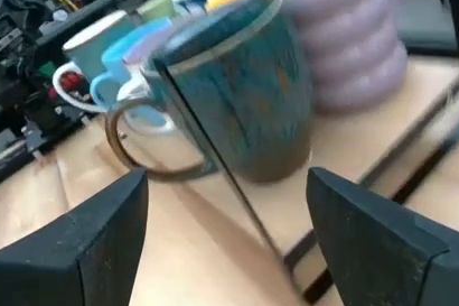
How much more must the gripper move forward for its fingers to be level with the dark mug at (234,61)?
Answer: About 10.7 centimeters.
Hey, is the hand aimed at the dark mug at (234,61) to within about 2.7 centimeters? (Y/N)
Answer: Y.
